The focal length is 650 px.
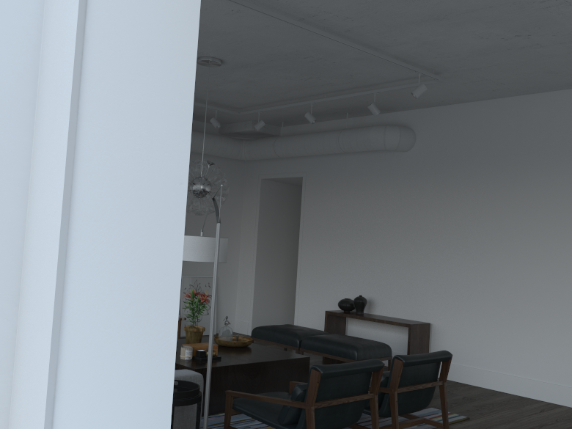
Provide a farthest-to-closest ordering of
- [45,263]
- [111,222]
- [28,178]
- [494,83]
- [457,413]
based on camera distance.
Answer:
1. [494,83]
2. [457,413]
3. [28,178]
4. [45,263]
5. [111,222]

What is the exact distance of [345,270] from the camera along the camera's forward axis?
875 centimetres

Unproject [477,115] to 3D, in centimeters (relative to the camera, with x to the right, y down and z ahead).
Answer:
(221, -114, 743)

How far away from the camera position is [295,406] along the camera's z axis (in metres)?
4.17

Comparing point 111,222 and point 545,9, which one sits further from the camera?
point 545,9

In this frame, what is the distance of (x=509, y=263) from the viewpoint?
701 cm

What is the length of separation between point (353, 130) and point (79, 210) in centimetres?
684

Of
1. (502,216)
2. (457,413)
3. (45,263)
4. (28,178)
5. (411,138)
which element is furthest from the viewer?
(411,138)

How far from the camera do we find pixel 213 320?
3.44 meters

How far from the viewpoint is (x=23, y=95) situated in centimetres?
272

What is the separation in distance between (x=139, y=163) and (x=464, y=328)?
6257mm

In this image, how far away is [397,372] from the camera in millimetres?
4635

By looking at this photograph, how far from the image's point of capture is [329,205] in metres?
9.06

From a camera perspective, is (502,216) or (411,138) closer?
(502,216)

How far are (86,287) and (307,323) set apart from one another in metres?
7.70

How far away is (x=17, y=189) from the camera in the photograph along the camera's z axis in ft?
8.88

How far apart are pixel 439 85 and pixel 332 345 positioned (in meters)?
2.98

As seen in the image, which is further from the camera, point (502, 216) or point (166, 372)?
point (502, 216)

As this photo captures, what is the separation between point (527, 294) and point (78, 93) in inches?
242

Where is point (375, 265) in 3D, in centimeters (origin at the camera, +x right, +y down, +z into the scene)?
(115, 66, 839)

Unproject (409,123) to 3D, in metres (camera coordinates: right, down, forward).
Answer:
(1.56, -1.15, 8.15)

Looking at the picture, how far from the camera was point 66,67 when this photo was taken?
2565 millimetres

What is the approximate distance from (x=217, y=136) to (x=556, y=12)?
5801mm
